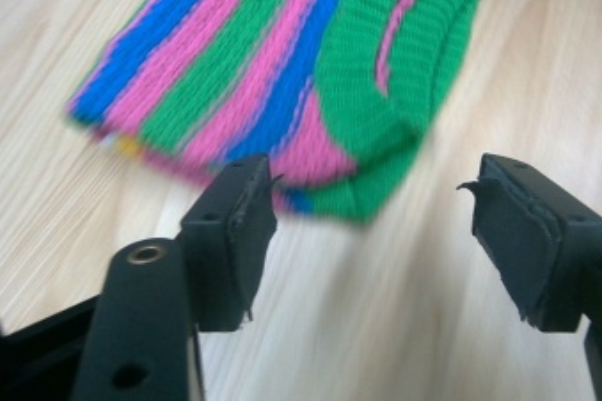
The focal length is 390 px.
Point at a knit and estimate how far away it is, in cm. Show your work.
Pixel: (292, 68)
Endpoints: (73, 98), (443, 98)
Apparent size = 443 − 73 = 370 px
Real size ≈ 15.9 cm
Distance from the camera = focal length × real size ÷ apparent size = 390 × 15.9 ÷ 370 = 16.8 cm
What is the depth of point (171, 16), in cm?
18.0
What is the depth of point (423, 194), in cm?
14.0
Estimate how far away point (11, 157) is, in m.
0.17
